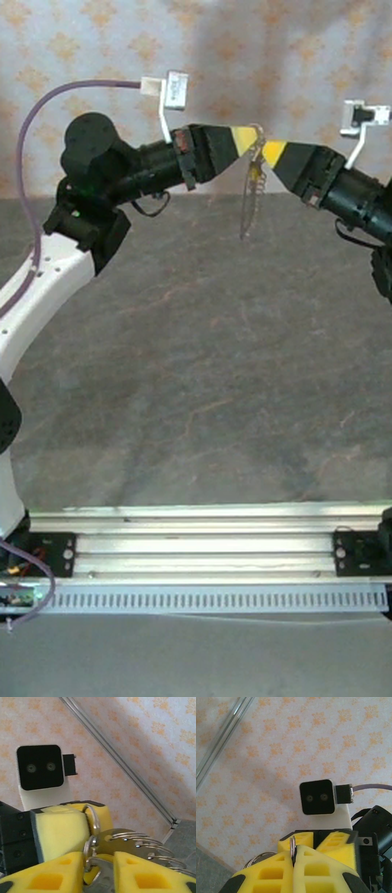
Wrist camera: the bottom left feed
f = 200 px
Guess how far pixel (163, 794) is from the lens.
1) 166.0 centimetres
2) 83.9 centimetres

2

Guess how far pixel (42, 830) is from the lens.
1) 11.6 centimetres
2) 6.4 centimetres

1

Guess how far pixel (10, 853) is from the lens.
1) 5.4 centimetres
2) 9.2 centimetres
3) 15.8 centimetres

3

Guess how far pixel (92, 755) is from the lens.
1) 165.8 centimetres
2) 82.4 centimetres

2

Guess how far pixel (166, 782) is from the lens.
1) 21.8 centimetres
2) 140.6 centimetres
3) 40.6 centimetres
4) 75.5 centimetres

4

Guess how far pixel (100, 742) is from the lens.
1) 140.9 centimetres
2) 413.8 centimetres
3) 82.2 centimetres
4) 241.4 centimetres

3

Compute the norm of the vector from pixel (10, 853) to pixel (42, 830).
1) 6.2 centimetres
2) 1.4 centimetres
3) 0.7 centimetres
4) 2.9 centimetres

1

